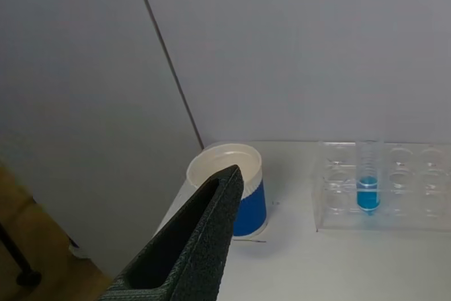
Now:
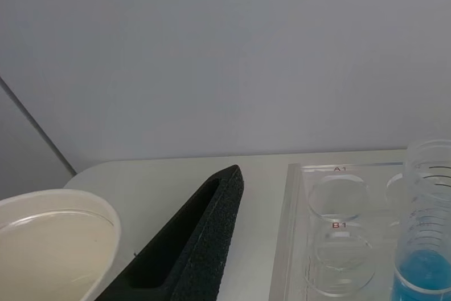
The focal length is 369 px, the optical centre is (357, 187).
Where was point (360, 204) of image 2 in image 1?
[350, 161]
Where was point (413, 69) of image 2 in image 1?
[383, 96]
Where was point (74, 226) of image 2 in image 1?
[236, 153]
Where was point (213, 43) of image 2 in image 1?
[285, 79]
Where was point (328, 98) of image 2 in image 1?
[340, 108]
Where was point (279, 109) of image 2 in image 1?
[314, 113]
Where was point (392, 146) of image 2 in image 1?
[374, 135]
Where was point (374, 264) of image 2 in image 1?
[353, 184]
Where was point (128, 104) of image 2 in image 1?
[238, 106]
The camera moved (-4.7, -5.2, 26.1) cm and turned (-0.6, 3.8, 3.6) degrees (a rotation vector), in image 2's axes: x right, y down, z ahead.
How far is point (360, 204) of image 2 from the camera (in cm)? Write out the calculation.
In image 1: (350, 161)
Lens distortion: small
With the camera's turn undone = (350, 161) rotated by (0.6, -3.8, -3.6) degrees = (324, 158)
Parallax in y = 158 − 204 = -46 px
Pixels from centre = 158 − 187 = -29 px
Depth = (focal length × move down − pixels from centre × move ahead) / parallax = (369 × (-5.2) − (-29) × 26.1) / (-46) = (-1918.8 − (-756.9)) / (-46) = -1161.9 / (-46) = 25.3 cm
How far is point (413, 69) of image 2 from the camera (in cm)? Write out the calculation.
In image 1: (383, 96)
Lens distortion: small
With the camera's turn undone = (383, 96) rotated by (0.6, -3.8, -3.6) degrees = (353, 91)
Parallax in x = 353 − 413 = -60 px
Pixels from centre = 353 − 357 = -4 px
Depth = (focal length × move right − pixels from centre × move ahead) / parallax = (369 × (-4.7) − (-4) × 26.1) / (-60) = (-1734.3 − (-104.4)) / (-60) = -1629.9 / (-60) = 27.2 cm
